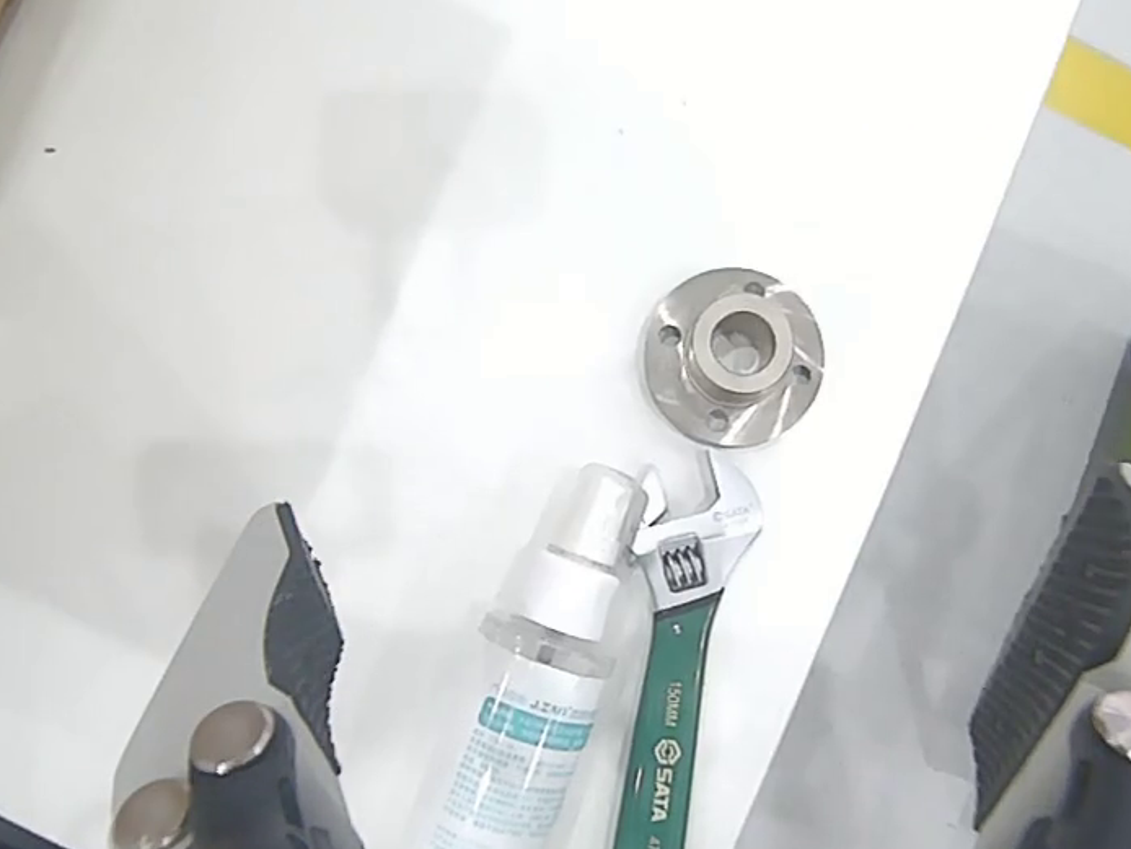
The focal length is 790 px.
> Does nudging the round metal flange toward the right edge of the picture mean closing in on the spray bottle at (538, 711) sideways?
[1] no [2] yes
1
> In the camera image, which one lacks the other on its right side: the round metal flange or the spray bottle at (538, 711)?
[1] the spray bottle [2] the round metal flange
2
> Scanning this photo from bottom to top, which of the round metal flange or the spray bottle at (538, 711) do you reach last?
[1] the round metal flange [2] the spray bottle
1
